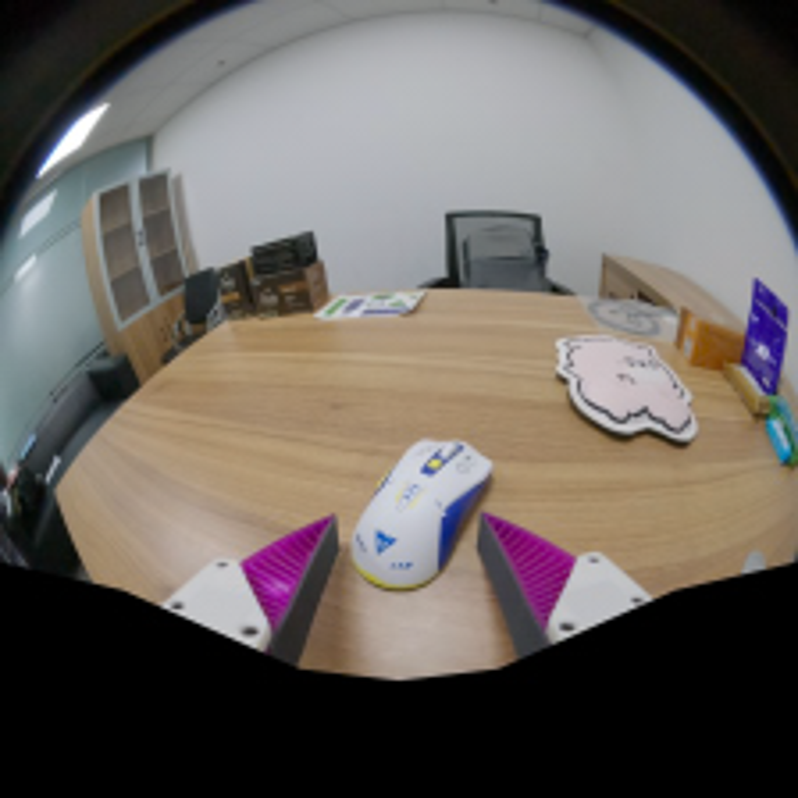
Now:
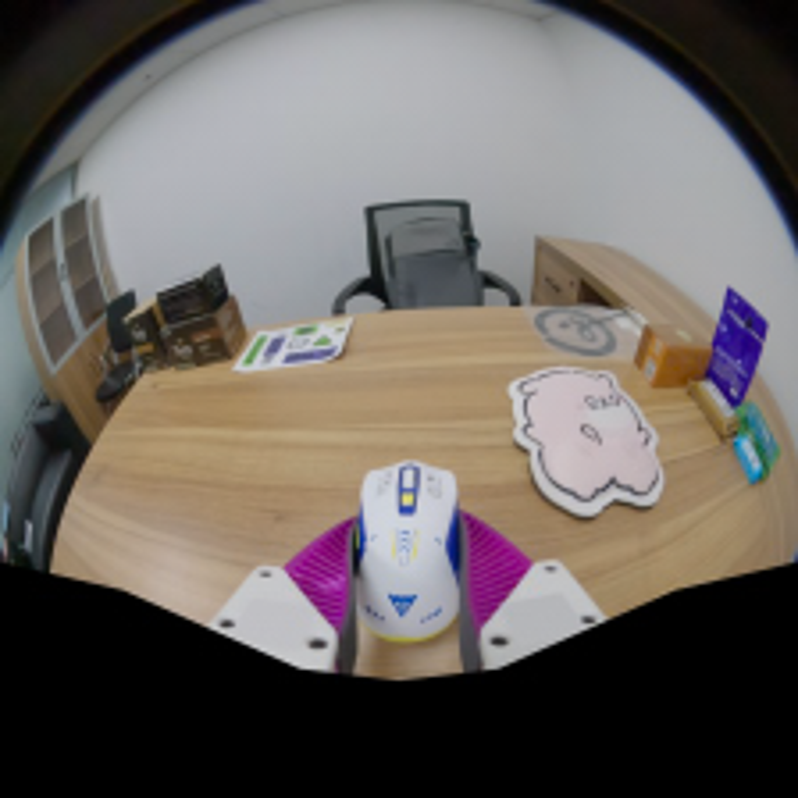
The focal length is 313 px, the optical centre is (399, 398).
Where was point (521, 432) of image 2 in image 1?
[563, 369]
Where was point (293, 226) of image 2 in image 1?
[377, 227]
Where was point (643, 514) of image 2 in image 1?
[676, 450]
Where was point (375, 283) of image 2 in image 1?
[452, 281]
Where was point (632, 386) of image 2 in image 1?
[671, 360]
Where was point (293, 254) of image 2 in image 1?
[375, 254]
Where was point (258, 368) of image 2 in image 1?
[337, 317]
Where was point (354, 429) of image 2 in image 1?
[416, 356]
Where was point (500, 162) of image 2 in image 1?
[570, 182]
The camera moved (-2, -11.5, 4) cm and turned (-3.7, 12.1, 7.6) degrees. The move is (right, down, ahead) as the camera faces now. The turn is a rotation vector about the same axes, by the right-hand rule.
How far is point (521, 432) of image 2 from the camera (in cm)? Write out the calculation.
Same point in image 1: (563, 369)
Lens distortion: too large to triangulate
Estimated depth ≈ 32.1 cm
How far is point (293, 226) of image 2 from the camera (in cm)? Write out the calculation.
Same point in image 1: (377, 227)
Lens distortion: too large to triangulate
Estimated depth ≈ 144.6 cm
